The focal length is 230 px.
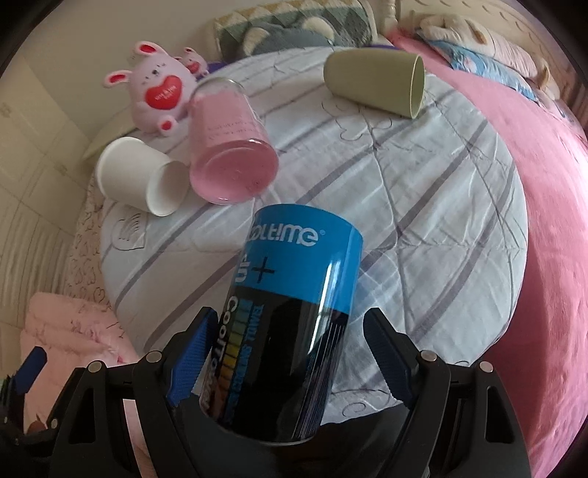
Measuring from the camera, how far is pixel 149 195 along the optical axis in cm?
15.9

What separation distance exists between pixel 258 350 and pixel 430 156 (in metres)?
0.211

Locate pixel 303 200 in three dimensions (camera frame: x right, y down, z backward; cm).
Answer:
(1.1, -4.0, -17.5)

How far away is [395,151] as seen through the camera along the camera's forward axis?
178 mm

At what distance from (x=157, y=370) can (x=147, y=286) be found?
135 mm

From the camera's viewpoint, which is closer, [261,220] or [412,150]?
[261,220]

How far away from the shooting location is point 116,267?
0.189m

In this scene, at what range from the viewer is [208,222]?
7.22 inches

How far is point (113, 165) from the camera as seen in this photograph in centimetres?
16.1

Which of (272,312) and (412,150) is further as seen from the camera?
(412,150)

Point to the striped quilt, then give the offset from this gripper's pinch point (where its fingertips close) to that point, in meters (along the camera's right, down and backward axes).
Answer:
[422, 220], offset (0.098, -0.060, -0.019)

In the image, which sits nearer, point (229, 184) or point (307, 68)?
point (229, 184)

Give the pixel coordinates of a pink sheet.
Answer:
(532, 184)

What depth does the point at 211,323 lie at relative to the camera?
0.106 m

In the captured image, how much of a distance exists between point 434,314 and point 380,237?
6.6cm

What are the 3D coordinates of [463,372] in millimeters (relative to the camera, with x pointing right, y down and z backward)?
(69, 48, -60)

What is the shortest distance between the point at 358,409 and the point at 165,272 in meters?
0.184

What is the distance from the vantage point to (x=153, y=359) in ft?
0.223

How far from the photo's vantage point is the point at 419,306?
12.8 centimetres
